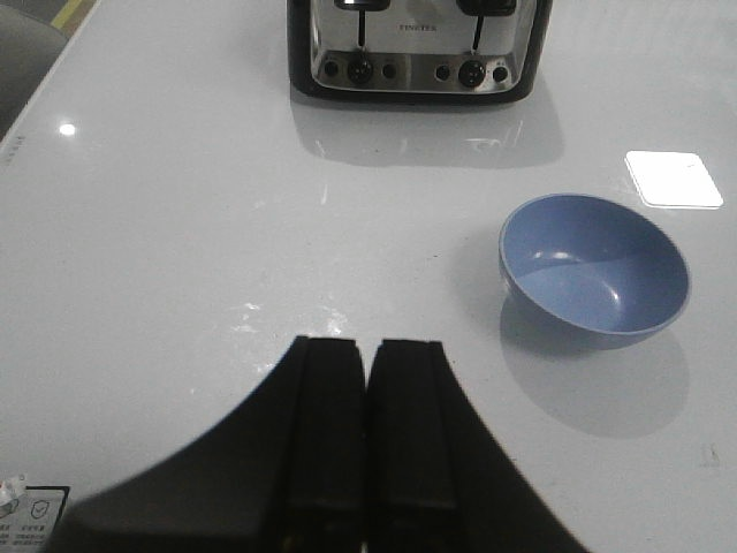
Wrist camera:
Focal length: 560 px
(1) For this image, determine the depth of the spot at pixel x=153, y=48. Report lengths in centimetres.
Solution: 69.4
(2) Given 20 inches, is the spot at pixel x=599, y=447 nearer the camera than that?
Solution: yep
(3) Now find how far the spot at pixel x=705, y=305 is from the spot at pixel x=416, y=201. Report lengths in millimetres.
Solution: 254
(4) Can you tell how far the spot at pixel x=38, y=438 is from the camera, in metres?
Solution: 0.366
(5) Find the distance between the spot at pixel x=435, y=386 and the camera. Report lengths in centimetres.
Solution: 9.9
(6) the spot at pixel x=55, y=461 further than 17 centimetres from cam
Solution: yep
